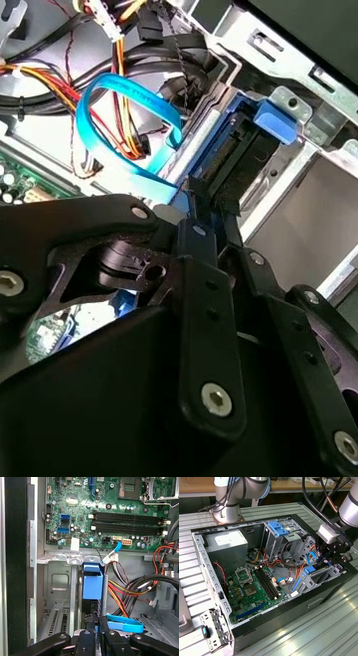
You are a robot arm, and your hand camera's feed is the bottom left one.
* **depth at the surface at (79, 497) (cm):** 28
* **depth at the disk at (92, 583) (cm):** 16
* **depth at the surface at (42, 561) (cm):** 15
